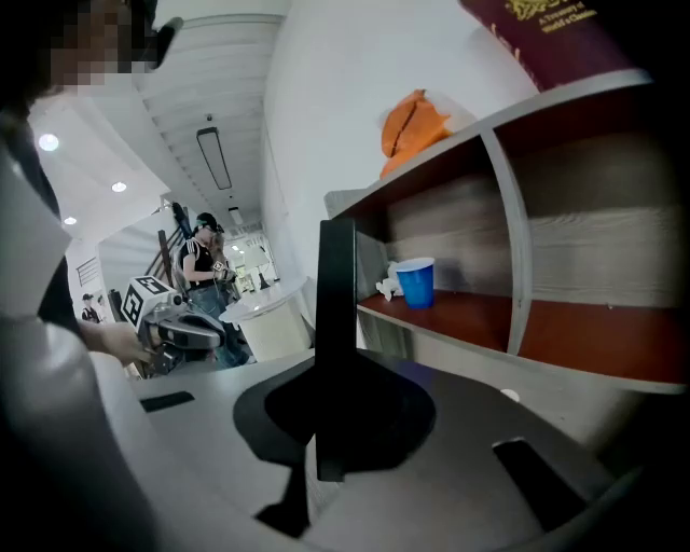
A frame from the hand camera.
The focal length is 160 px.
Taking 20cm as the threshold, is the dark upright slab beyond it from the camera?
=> no
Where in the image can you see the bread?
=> I don't see any bread in this image.
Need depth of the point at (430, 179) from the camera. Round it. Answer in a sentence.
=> The scene depth at the point at (430, 179) is 21cm.
